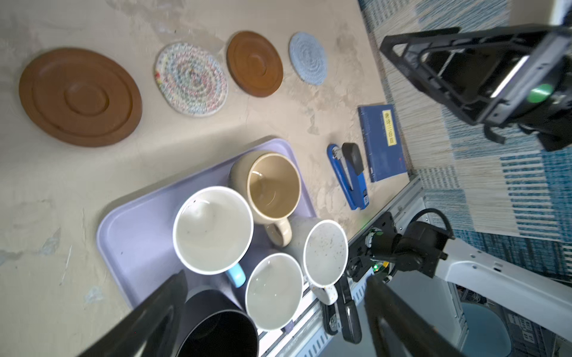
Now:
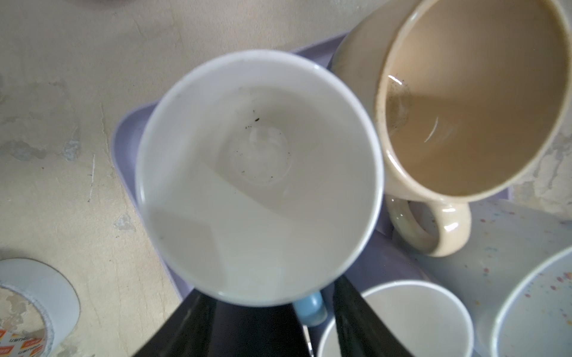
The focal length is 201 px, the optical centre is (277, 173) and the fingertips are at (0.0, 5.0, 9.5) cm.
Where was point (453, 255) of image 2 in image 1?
[289, 243]
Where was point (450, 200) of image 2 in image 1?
[281, 219]
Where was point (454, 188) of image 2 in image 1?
[281, 214]
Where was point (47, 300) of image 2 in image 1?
out of view
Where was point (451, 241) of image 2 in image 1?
[287, 236]
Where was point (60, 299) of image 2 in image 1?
out of view
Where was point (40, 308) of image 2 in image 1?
out of view
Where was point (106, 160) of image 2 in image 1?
[82, 247]
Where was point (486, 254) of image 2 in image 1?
[298, 237]
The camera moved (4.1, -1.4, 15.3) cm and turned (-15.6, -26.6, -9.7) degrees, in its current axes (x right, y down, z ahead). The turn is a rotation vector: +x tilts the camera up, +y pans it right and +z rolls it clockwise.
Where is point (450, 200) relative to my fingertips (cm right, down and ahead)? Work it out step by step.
In image 1: (281, 219)
Lens distortion: small
Without the rotation = (281, 219) rotated by (15.6, 26.6, 9.7) degrees = (377, 173)
Parallax in x = 377 - 450 = -73 px
Pixels from centre = 377 - 277 = 100 px
Depth = (focal length * move right - pixels from centre * move ahead) / parallax = (201 * 4.1 - 100 * 15.3) / (-73) = (824.1 - 1530) / (-73) = -705.9 / (-73) = 9.7 cm
Right of the camera = (x - centre x) * depth / focal length = (450 - 277) * 9.7 / 201 = 8.3 cm
Down from the camera = (y - centre y) * depth / focal length = (200 - 173) * 9.7 / 201 = 1.3 cm
Offset = (right, down, depth) - fingertips = (8.3, 1.3, 9.7) - (0.0, 5.0, 9.5) = (8.3, -3.7, 0.2) cm
Between the fingers? no
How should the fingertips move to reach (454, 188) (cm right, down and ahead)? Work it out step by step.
In image 1: (281, 214)
Lens distortion: small
Without the rotation = (281, 214) rotated by (15.6, 26.6, 9.7) degrees = (378, 168)
Parallax in x = 378 - 454 = -76 px
Pixels from centre = 378 - 277 = 101 px
Depth = (focal length * move right - pixels from centre * move ahead) / parallax = (201 * 4.1 - 101 * 15.3) / (-76) = (824.1 - 1545.3) / (-76) = -721.2 / (-76) = 9.5 cm
Right of the camera = (x - centre x) * depth / focal length = (454 - 277) * 9.5 / 201 = 8.4 cm
Down from the camera = (y - centre y) * depth / focal length = (188 - 173) * 9.5 / 201 = 0.7 cm
Offset = (right, down, depth) - fingertips = (8.4, 0.7, 9.5) - (0.0, 5.0, 9.5) = (8.4, -4.3, 0.0) cm
Between the fingers? no
